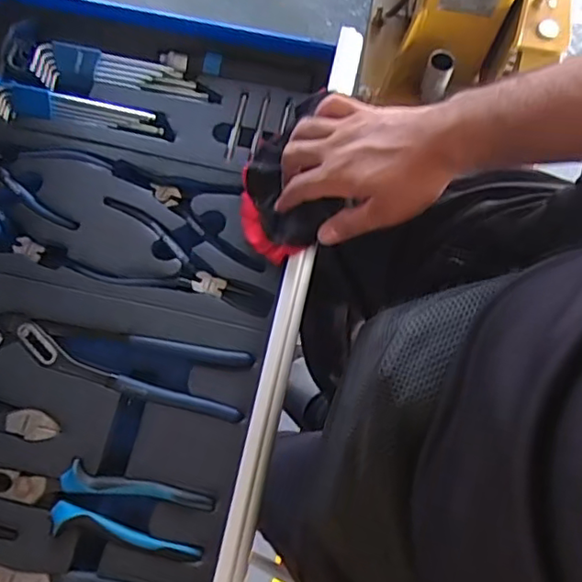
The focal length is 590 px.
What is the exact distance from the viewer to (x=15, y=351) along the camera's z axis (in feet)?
1.694

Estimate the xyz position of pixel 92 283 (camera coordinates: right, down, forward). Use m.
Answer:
(-0.180, -0.007, 0.533)

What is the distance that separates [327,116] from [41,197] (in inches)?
11.12

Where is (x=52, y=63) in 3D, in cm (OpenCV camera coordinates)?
(-24.6, -23.5, 61.0)

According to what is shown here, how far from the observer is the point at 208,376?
0.508 metres

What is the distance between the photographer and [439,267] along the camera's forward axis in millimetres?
464

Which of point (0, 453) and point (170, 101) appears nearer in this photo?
point (0, 453)

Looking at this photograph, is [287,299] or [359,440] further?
[287,299]

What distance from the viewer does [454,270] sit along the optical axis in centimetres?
45.3

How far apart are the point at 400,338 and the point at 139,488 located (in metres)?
0.257

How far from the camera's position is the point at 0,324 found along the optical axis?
0.524 m

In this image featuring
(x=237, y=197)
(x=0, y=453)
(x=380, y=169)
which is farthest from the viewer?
(x=237, y=197)

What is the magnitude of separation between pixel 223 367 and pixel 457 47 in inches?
44.63

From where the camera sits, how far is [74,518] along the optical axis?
47.2 cm

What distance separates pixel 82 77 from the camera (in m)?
0.607

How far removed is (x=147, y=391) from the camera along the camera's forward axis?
50.2 cm

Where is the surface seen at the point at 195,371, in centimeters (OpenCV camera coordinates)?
(-8.2, 6.9, 50.8)

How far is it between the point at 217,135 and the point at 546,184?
30.6cm

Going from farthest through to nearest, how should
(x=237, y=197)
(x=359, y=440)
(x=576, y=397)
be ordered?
(x=237, y=197) > (x=359, y=440) > (x=576, y=397)

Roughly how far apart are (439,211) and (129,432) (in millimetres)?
325

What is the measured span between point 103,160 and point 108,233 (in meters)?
0.078

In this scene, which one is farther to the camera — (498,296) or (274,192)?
(274,192)

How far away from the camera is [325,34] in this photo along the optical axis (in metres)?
1.568
